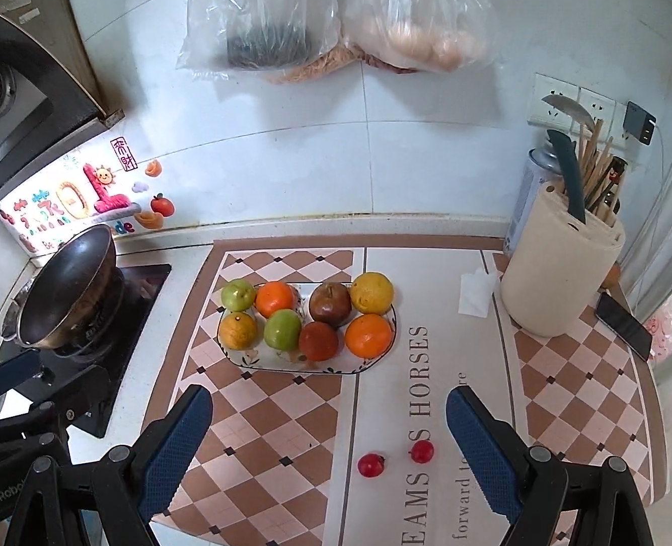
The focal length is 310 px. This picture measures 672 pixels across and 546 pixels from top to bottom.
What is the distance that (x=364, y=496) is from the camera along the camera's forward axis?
307 mm

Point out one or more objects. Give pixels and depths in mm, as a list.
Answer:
- utensil holder (560,283): 341 mm
- orange (368,335): 399 mm
- checked mat (280,423): 384 mm
- oval plate (250,363): 429 mm

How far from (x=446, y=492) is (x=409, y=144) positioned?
20.02 inches

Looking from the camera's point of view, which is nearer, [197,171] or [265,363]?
[265,363]

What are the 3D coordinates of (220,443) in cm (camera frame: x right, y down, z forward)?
(-16.2, 23.6, 36.8)

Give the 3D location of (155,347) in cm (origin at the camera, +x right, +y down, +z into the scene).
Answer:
(-33.1, 13.1, 48.8)

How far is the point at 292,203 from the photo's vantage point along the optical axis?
0.584 m

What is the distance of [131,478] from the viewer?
0.188ft

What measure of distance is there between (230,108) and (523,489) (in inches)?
21.48

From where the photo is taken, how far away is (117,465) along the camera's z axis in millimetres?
58

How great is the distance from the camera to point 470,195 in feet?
1.720

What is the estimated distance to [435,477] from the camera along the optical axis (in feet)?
1.021

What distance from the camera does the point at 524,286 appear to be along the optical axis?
1.324 ft

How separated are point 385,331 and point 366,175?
0.902 ft

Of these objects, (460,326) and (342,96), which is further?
(460,326)

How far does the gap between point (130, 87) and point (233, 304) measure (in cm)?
43.6

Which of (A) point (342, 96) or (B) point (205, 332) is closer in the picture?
(A) point (342, 96)

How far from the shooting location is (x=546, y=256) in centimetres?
34.4
